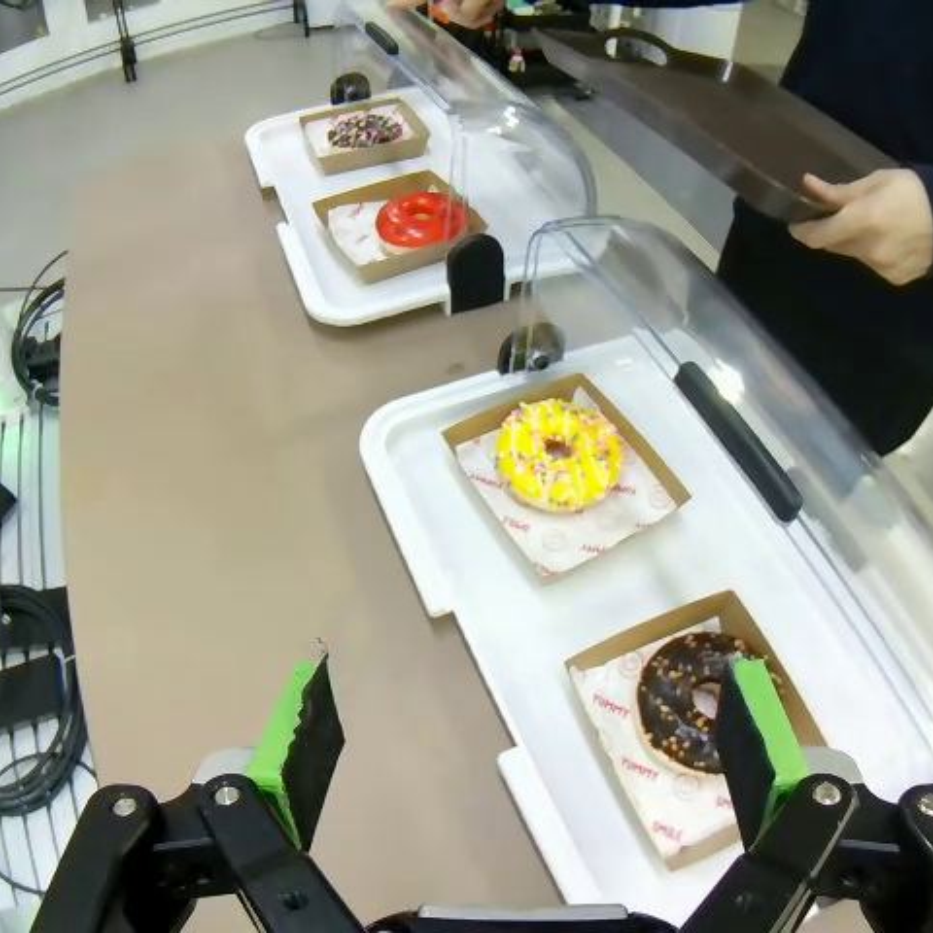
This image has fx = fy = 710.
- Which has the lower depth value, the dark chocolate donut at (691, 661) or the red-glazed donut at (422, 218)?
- The dark chocolate donut, I think.
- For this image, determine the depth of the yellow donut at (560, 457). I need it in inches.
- Its depth is about 20.1in.
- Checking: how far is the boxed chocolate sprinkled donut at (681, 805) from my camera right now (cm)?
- The camera is 39.1cm from the boxed chocolate sprinkled donut at (681, 805).
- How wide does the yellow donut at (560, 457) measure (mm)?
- It measures about 91mm.
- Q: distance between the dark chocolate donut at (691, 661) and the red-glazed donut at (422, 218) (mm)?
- roughly 493mm
